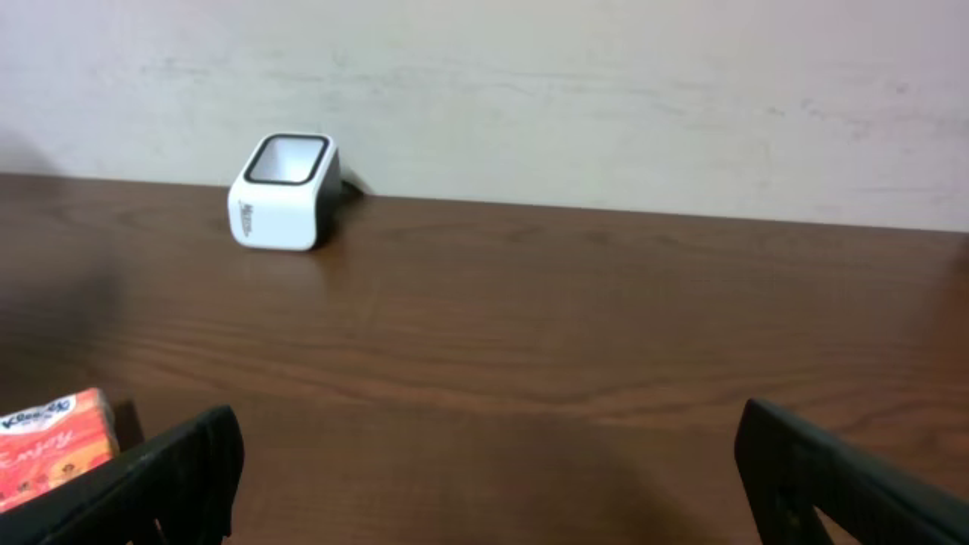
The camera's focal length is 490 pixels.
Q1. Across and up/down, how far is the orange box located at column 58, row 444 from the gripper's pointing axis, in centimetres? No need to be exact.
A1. left: 22 centimetres; down: 12 centimetres

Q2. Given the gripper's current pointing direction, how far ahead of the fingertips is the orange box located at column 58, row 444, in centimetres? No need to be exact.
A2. 12 centimetres

